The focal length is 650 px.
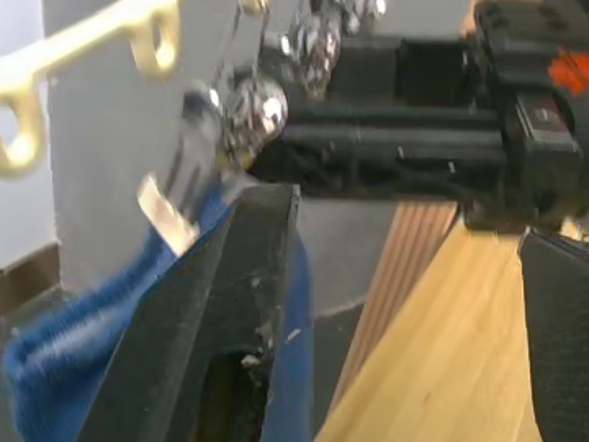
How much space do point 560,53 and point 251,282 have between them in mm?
102

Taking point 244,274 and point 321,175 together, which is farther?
point 321,175

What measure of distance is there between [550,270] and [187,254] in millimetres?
51

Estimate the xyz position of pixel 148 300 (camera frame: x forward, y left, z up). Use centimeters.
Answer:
(7.3, 1.6, -0.9)

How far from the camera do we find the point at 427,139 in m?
0.136

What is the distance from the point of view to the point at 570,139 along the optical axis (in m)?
0.129

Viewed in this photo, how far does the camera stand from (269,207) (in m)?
0.089

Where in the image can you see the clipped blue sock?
(90, 362)

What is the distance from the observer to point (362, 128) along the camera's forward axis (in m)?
0.137

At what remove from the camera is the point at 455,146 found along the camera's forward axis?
0.136m

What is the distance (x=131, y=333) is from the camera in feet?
0.228

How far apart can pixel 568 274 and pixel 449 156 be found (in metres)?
0.055

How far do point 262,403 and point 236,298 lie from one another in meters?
0.011

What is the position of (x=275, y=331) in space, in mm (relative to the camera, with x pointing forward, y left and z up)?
(69, 2, -12)

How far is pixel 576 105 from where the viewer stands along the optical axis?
135 mm

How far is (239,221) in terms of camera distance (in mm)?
86
